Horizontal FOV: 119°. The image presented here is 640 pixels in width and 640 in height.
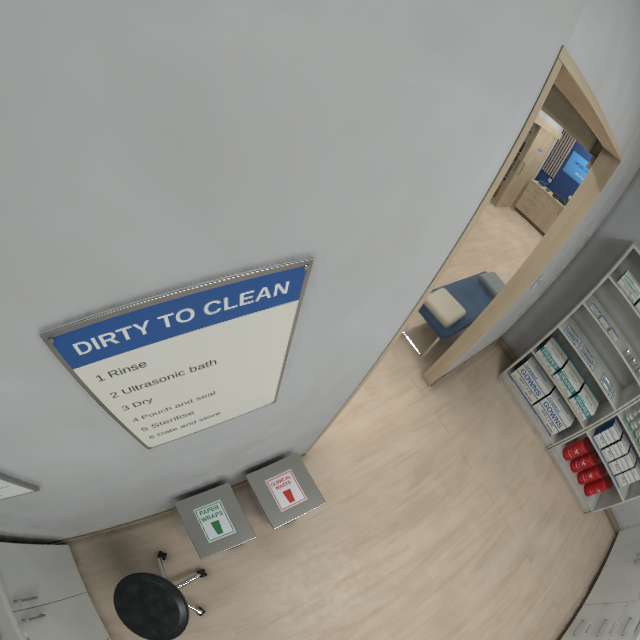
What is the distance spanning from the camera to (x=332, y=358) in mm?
665

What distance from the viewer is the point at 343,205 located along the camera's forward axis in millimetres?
316

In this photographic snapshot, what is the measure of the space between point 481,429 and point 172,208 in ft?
8.718

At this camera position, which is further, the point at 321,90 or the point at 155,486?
the point at 155,486

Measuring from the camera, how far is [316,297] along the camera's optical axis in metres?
0.436

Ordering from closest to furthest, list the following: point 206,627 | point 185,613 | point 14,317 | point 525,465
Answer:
1. point 14,317
2. point 185,613
3. point 206,627
4. point 525,465

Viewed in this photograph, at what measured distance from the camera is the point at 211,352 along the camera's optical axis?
396 millimetres

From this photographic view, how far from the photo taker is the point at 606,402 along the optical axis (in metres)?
1.808

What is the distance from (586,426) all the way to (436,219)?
8.836 feet

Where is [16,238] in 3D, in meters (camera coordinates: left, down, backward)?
(0.228, -0.061, -0.145)

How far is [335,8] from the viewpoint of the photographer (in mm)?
138

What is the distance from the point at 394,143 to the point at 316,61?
0.130 m

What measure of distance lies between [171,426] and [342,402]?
682 mm

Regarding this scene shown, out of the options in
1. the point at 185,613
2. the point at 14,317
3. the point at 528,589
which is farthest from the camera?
the point at 528,589

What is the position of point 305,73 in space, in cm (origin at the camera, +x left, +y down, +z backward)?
(1.1, -18.2, -17.7)

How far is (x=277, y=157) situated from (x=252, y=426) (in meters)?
0.704

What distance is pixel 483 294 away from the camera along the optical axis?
2590 mm

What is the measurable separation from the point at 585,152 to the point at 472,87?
735.2 centimetres

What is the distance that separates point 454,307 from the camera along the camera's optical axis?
2.246m

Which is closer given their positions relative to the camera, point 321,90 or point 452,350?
point 321,90

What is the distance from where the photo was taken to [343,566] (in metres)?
1.426

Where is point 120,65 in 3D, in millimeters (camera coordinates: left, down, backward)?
(119, -152, -111)
